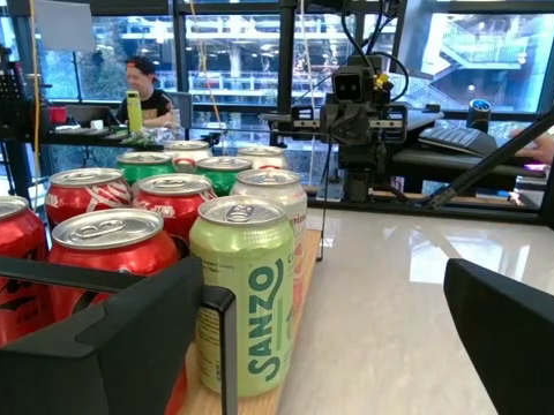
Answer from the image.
What is the distance between the camera and the spot at [161, 375]? A rough figure will do. -> 3 inches
How far back from the lens is the spot at [398, 212]? A rough figure will do. -> 29 inches
Tell me the distance from the viewpoint to the spot at [4, 333]. A rough figure will do. -> 8 inches
The spot at [261, 60] nearer to the lens than the spot at [547, 276]? Answer yes or no. -> no
